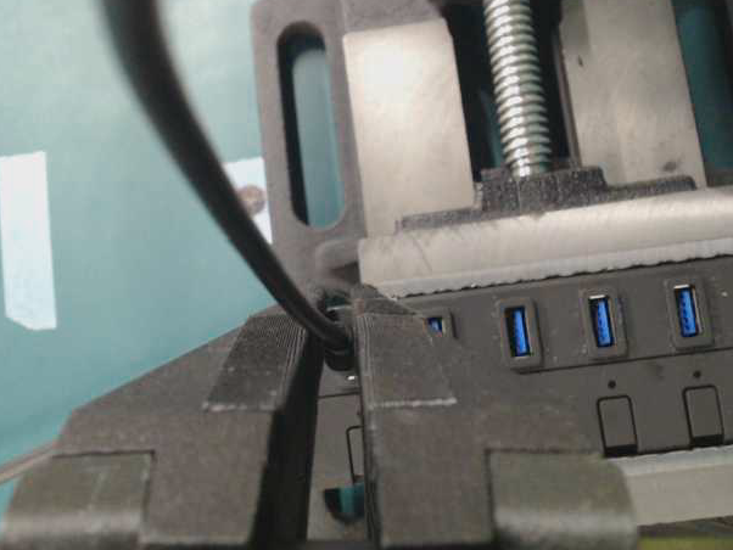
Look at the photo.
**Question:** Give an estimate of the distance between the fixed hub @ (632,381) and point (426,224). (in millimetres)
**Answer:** 64 millimetres.

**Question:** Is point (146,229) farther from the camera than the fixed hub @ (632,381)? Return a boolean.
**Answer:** True

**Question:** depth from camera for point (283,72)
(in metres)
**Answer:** 0.268 metres.

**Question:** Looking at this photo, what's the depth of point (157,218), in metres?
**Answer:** 0.269 metres.

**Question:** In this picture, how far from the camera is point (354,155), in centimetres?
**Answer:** 24.9 centimetres.

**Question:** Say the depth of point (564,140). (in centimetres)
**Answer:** 24.1 centimetres.

